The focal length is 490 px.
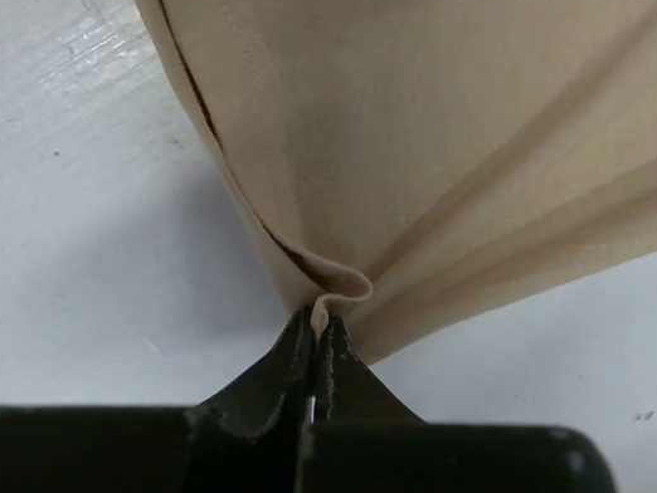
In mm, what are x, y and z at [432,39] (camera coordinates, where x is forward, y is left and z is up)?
(138, -29, 58)

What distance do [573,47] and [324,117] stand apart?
77mm

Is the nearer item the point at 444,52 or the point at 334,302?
the point at 444,52

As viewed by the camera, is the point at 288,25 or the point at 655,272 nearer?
the point at 288,25

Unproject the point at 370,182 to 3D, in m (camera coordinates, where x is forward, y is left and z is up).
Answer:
(0.154, -0.013, 0.020)

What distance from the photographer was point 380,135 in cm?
14.8

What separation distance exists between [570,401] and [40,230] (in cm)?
20.1

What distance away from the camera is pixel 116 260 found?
0.477 feet

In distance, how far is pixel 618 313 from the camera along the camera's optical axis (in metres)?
0.182

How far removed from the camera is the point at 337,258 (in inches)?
6.42

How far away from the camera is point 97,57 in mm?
125

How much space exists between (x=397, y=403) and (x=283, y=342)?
0.133 ft

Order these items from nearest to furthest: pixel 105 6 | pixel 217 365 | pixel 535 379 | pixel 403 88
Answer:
pixel 105 6 < pixel 403 88 < pixel 217 365 < pixel 535 379

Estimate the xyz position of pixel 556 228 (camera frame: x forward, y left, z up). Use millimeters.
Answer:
(172, -81, 6)

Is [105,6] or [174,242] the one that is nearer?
[105,6]

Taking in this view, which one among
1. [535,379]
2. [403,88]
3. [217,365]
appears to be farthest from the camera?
[535,379]

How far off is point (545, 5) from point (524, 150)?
0.041 m

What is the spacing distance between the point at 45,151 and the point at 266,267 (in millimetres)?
67

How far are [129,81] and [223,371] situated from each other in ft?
0.308

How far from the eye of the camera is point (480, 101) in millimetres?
148

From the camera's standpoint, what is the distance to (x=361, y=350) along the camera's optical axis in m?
0.175

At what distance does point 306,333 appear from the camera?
0.122m

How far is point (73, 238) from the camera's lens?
0.141 metres
